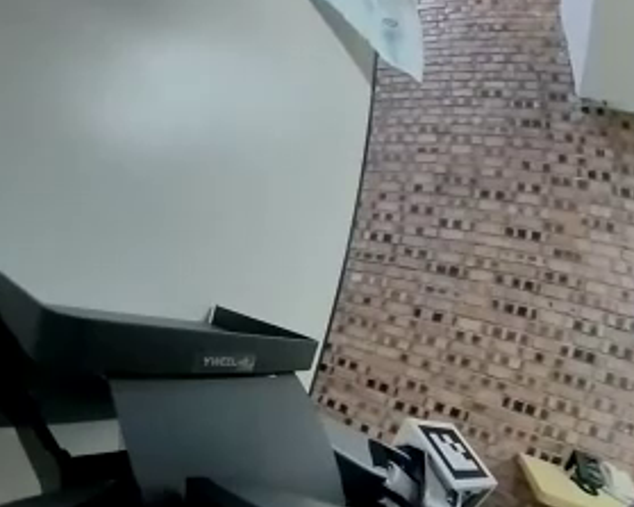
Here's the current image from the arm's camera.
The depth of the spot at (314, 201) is 40.5 cm.
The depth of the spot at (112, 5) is 18.0 cm.
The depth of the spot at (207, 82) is 25.5 cm.
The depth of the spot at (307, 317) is 41.4 cm.
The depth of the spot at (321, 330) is 45.0 cm.
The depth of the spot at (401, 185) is 391.5 cm.
